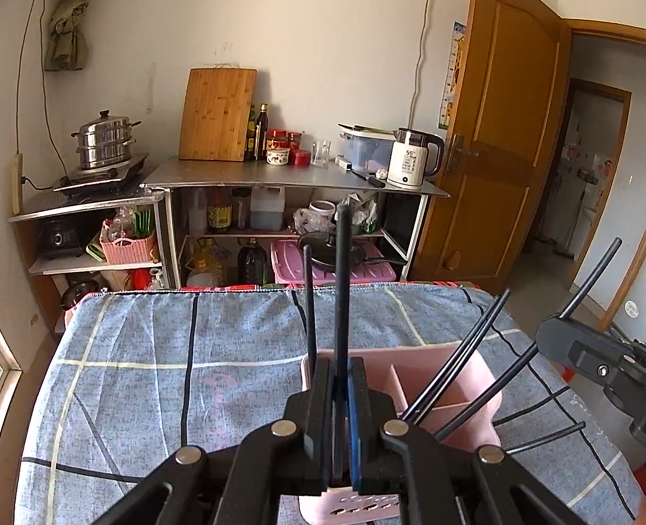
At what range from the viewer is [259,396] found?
0.322 meters

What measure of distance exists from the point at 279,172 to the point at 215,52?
691mm

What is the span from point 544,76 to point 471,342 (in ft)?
5.838

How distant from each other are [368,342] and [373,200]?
1175mm

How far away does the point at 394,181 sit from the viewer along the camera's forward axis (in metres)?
1.199

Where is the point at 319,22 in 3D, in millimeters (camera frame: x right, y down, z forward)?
(-30, -1150, 1148)

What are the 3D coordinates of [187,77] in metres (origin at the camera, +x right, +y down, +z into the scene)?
(-0.625, -0.860, 1.143)

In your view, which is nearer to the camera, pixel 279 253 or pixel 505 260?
pixel 279 253

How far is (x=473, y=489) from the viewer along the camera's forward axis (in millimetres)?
54

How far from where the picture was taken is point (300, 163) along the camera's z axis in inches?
53.33

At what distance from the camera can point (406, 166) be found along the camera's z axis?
1.150 m

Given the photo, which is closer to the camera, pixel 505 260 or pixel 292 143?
pixel 292 143

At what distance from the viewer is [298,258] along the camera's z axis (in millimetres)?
1374

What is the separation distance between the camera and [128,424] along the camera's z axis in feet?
0.836

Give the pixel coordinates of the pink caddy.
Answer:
(447,399)

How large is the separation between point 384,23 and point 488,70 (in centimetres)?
56.1

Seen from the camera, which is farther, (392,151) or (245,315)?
(392,151)

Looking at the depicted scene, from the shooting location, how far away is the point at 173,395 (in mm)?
304
